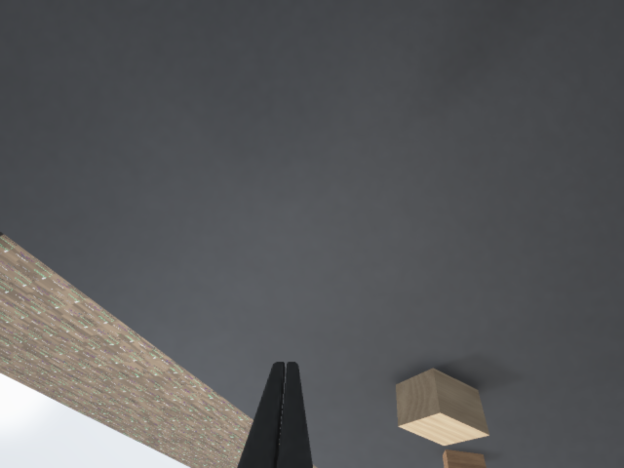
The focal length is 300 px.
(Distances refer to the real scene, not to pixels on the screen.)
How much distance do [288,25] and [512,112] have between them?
10.1 cm

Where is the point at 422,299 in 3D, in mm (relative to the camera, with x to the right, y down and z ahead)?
(78, 47, 211)

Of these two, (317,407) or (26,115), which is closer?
(26,115)

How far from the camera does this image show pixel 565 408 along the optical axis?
27.4cm

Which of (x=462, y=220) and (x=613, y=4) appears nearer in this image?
(x=613, y=4)

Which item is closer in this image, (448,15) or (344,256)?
(448,15)

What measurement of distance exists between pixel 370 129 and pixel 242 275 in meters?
0.14

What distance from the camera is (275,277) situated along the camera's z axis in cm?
22.0

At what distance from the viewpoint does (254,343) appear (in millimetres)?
287

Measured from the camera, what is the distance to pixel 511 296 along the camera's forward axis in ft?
0.64

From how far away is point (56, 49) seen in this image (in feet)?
0.46

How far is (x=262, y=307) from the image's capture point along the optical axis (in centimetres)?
24.7

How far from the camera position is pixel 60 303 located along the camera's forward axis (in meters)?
1.98

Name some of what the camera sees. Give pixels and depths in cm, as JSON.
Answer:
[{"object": "block", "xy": [440, 409], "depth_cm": 24.0}]

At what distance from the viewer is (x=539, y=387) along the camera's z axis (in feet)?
0.85

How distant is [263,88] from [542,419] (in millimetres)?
387

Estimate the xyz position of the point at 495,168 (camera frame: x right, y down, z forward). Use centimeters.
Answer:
(8.9, -3.2, 14.4)

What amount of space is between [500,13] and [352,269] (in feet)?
0.48
